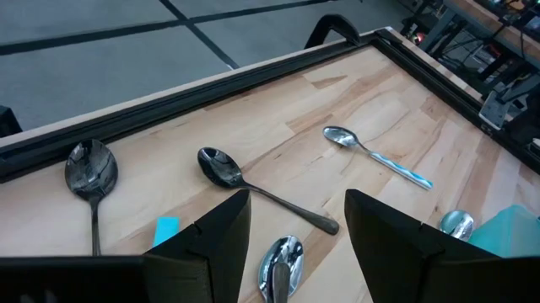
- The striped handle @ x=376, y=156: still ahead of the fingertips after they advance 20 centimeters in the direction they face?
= Yes
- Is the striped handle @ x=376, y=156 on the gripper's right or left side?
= right
